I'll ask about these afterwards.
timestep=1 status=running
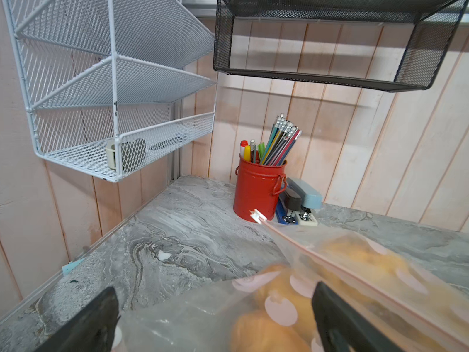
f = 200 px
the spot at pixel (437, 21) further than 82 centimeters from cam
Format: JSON {"answer": false}
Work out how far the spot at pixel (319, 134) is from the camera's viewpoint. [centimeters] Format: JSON {"answer_cm": 48.6}
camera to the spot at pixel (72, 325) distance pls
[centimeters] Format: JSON {"answer_cm": 6.3}
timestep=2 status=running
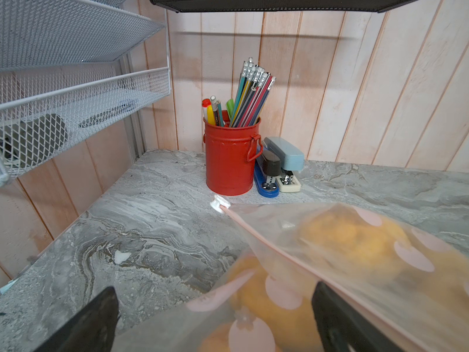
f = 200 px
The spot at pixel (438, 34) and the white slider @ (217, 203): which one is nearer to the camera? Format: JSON {"answer": "white slider @ (217, 203)"}
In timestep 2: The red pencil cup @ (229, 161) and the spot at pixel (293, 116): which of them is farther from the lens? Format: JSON {"answer": "spot at pixel (293, 116)"}
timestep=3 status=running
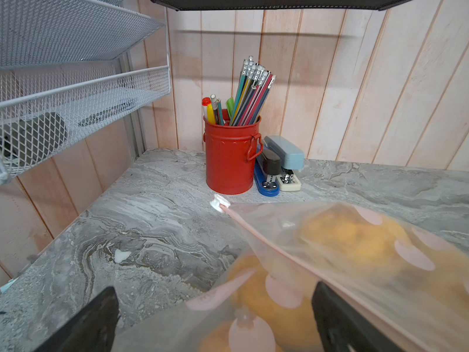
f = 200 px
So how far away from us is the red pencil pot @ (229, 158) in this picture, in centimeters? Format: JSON {"answer_cm": 31.1}
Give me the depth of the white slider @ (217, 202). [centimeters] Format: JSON {"answer_cm": 32.3}
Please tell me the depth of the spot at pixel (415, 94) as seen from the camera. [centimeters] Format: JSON {"answer_cm": 41.3}
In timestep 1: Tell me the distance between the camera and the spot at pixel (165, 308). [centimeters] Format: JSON {"answer_cm": 21.9}
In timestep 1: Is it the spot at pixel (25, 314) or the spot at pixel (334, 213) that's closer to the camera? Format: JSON {"answer": "spot at pixel (25, 314)"}
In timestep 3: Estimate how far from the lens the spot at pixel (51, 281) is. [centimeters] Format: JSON {"answer_cm": 19.7}
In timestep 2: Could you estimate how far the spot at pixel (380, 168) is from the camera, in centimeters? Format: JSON {"answer_cm": 45.4}
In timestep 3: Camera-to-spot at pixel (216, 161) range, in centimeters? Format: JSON {"answer_cm": 32.2}
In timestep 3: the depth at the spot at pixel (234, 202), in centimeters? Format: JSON {"answer_cm": 32.5}
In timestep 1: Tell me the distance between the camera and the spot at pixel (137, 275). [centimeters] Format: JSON {"answer_cm": 25.1}
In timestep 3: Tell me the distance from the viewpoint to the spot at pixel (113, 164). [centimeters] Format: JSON {"answer_cm": 41.6}
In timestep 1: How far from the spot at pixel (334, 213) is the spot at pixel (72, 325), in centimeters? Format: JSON {"answer_cm": 50.2}
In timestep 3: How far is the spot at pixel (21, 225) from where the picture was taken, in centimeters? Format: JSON {"answer_cm": 24.9}
